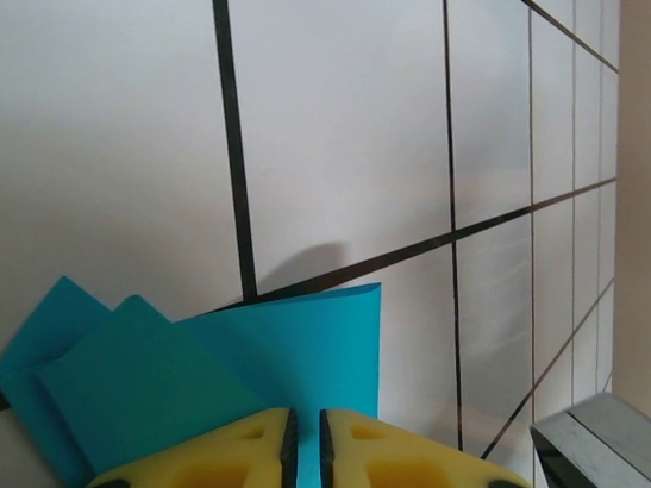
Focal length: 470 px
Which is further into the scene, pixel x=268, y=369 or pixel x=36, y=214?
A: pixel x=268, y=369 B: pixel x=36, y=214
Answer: A
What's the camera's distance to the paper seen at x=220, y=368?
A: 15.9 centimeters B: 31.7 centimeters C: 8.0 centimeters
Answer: C
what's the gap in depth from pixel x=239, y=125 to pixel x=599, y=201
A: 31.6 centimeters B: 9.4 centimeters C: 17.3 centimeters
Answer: A
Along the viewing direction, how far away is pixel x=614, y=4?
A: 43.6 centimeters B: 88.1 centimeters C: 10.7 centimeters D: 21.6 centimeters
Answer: A
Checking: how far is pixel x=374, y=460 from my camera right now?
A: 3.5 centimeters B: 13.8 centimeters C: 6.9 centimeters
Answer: C
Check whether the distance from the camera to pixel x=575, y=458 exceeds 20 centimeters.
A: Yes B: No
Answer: B
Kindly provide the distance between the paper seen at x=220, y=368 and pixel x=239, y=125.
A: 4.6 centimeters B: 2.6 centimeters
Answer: A
